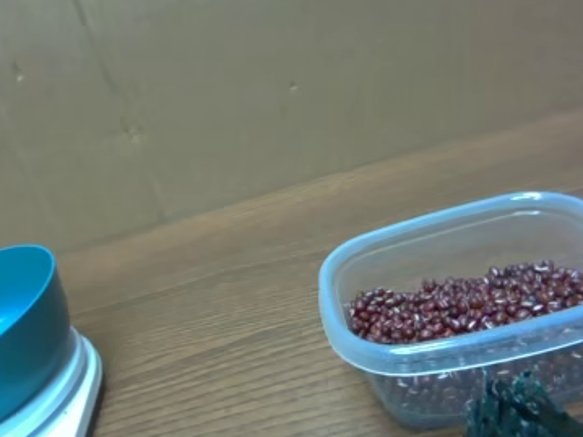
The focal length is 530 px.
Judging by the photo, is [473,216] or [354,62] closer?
[473,216]

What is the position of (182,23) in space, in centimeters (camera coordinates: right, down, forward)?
(-11.7, -20.9, 55.0)

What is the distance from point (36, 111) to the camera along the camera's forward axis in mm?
578

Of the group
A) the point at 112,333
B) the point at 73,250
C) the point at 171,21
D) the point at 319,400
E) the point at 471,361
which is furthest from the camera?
the point at 73,250

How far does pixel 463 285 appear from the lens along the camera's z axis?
1.121ft

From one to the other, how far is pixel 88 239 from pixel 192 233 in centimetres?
15.5

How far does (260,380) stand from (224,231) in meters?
0.24

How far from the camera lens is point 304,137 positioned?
2.005 ft

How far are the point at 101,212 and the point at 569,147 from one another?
51.0 cm

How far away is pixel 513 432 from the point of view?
89mm

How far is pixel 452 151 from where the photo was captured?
59.4 cm

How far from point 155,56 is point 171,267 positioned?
0.23 metres

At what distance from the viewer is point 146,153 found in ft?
2.00

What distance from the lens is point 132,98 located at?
579 mm

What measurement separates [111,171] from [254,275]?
249 millimetres

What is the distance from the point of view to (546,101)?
0.61m

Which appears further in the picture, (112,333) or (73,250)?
(73,250)

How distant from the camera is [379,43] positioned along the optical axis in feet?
1.88

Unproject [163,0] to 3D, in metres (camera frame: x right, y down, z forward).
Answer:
(-0.135, -0.229, 0.538)

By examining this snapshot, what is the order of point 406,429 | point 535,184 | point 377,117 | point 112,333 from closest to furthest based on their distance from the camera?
point 406,429 < point 112,333 < point 535,184 < point 377,117

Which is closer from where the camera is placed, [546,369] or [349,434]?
[546,369]

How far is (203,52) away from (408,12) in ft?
0.71

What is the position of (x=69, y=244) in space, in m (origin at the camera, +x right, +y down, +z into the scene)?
(-0.288, 0.034, 0.651)
